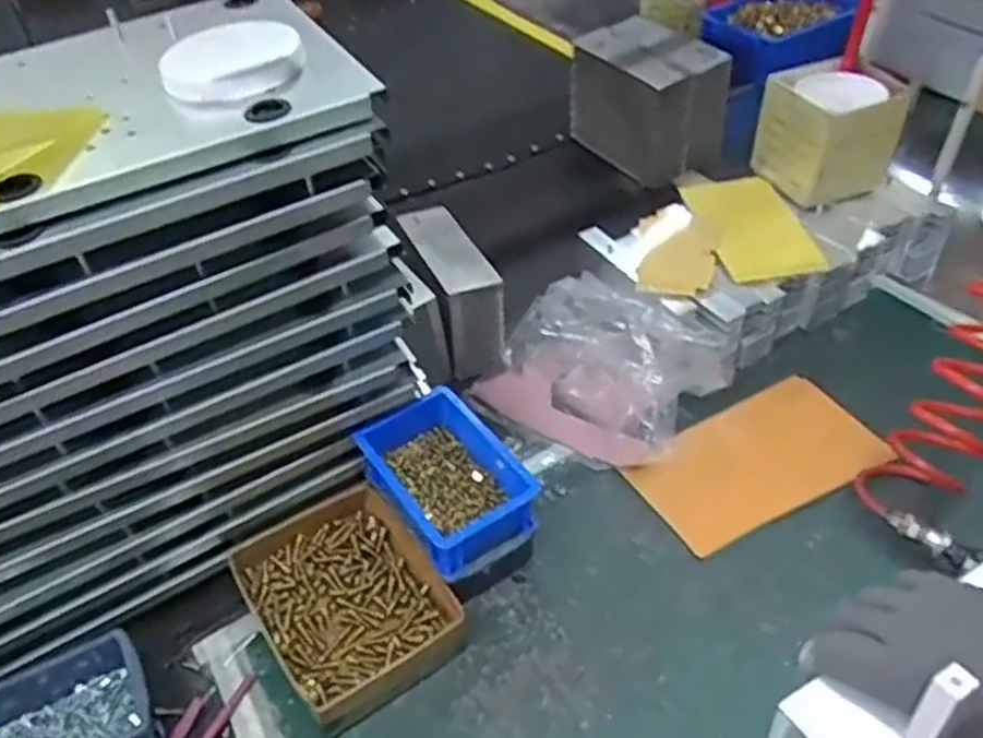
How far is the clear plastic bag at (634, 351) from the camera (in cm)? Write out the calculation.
Opposite edges: (538, 296), (722, 388)
Real size ~ 20.5 cm
Size in the image = sqrt((722 - 538)**2 + (388 - 296)**2) = 206 px
Focal length ~ 790 px
Distance from the camera = focal length * real size / size in the image = 790 * 20.5 / 206 = 78.6 cm
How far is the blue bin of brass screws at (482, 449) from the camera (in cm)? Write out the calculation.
Opposite edges: (394, 413), (503, 555)
Real size ~ 14.9 cm
Size in the image = sqrt((503 - 394)**2 + (555 - 413)**2) = 179 px
Distance from the camera = focal length * real size / size in the image = 790 * 14.9 / 179 = 65.8 cm
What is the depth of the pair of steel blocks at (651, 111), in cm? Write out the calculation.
Opposite edges: (650, 19), (650, 187)
Real size ~ 23.0 cm
Size in the image = 187 - 19 = 168 px
Distance from the camera = focal length * real size / size in the image = 790 * 23.0 / 168 = 108.2 cm
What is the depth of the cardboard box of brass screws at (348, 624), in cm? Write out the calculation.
Opposite edges: (292, 518), (406, 689)
Real size ~ 17.0 cm
Size in the image = sqrt((406 - 292)**2 + (689 - 518)**2) = 206 px
Distance from the camera = focal length * real size / size in the image = 790 * 17.0 / 206 = 65.2 cm
